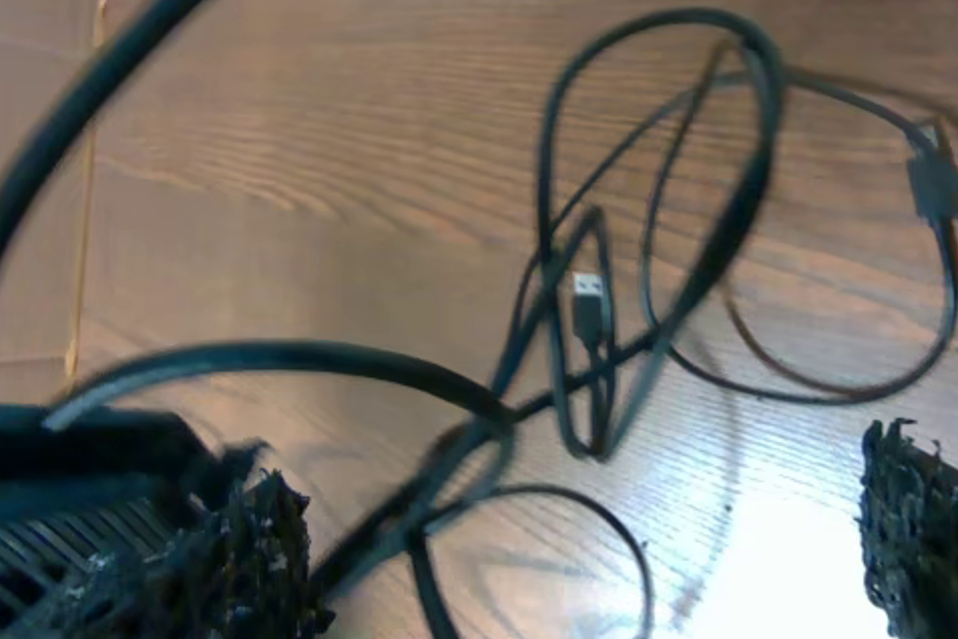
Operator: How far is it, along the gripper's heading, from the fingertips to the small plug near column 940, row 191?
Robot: Still 20.9 centimetres.
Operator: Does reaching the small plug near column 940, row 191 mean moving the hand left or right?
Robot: The small plug near column 940, row 191? right.
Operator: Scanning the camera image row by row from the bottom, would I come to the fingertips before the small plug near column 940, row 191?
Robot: Yes.
